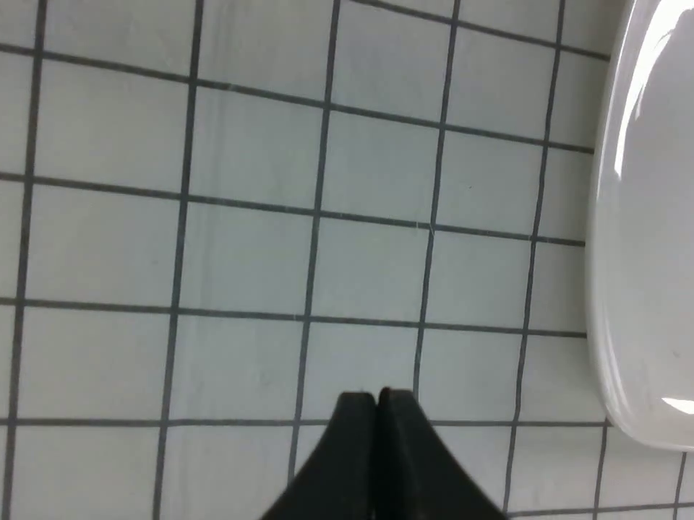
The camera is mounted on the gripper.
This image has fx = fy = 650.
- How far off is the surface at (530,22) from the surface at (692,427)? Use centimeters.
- Close to 19.6 cm.
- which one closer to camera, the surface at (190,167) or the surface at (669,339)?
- Going with the surface at (190,167).
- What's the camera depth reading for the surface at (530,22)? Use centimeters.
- The depth is 27.0 cm.
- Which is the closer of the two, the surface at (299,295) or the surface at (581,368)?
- Looks like the surface at (299,295).
